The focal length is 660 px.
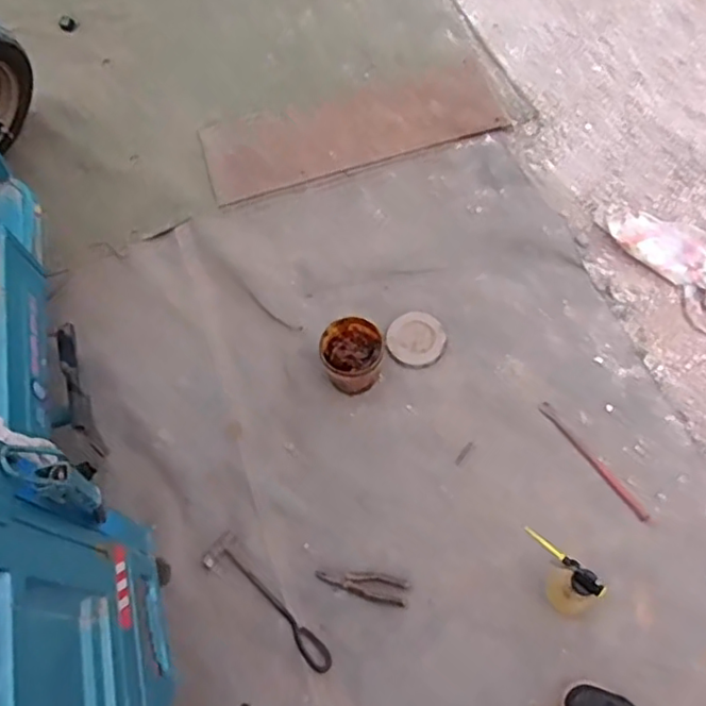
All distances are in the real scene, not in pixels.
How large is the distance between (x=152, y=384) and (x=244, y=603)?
0.482 metres

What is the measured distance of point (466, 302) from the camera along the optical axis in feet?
4.607

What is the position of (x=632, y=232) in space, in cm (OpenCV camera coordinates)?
(59.1, -25.5, 139.5)

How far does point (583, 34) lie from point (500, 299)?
2.891 feet

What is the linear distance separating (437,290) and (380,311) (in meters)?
0.130

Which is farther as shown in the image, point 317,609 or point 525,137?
point 525,137

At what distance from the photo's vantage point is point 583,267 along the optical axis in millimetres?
1434

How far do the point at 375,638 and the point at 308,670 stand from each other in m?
0.127

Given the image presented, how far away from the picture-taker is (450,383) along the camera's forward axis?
1335 millimetres

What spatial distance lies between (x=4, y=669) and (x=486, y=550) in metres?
0.878

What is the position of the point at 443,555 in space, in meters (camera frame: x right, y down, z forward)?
(0.165, 0.368, 1.196)

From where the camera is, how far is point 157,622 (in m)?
0.807

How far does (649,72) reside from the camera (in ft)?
5.553

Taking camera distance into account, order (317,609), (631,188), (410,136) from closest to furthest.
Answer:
(317,609) → (631,188) → (410,136)

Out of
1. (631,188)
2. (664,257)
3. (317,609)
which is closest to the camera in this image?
(317,609)

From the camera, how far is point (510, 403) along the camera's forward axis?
4.313ft

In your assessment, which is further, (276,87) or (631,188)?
(276,87)

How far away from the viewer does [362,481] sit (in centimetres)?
126.9

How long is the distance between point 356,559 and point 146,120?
4.023 feet

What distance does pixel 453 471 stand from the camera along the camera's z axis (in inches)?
49.84

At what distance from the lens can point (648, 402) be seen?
1.297 m

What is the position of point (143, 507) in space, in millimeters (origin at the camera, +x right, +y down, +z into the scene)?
(-397, 293, 1246)

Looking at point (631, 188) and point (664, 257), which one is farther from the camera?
point (631, 188)
